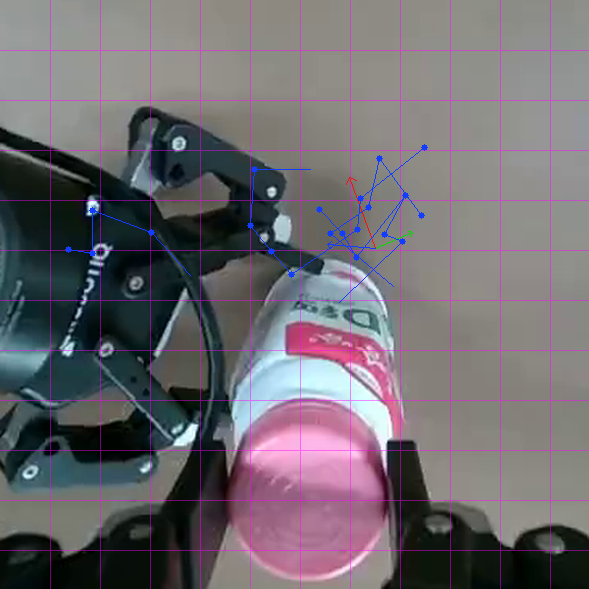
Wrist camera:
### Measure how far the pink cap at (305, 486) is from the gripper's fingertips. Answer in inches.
0.3 in.

